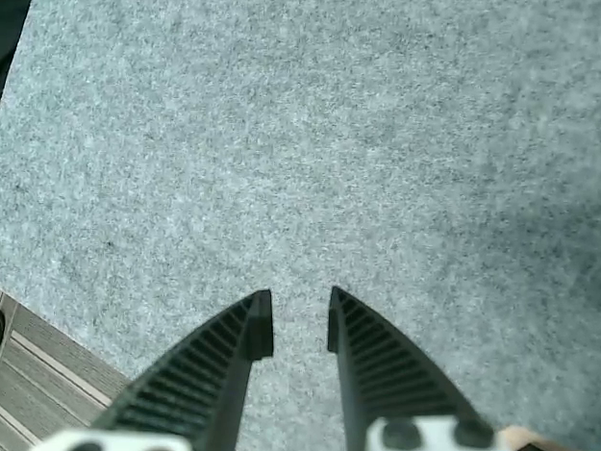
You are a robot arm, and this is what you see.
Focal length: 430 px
Depth of the spot at (66, 368) from the viewer, in mm? No need to be exact.
1212 millimeters
What is the distance between the camera and the spot at (598, 216), in mm? No need to be exact.
200 millimeters
Which object lies further away from the lens, the spot at (414, 27) or the spot at (7, 155)?
The spot at (7, 155)
How far away from the viewer does the spot at (399, 367) sit, in mm? No need to be exact.
94 millimeters
Which is farther from the spot the photo was taken from, the spot at (489, 161) or the spot at (183, 111)?
The spot at (183, 111)
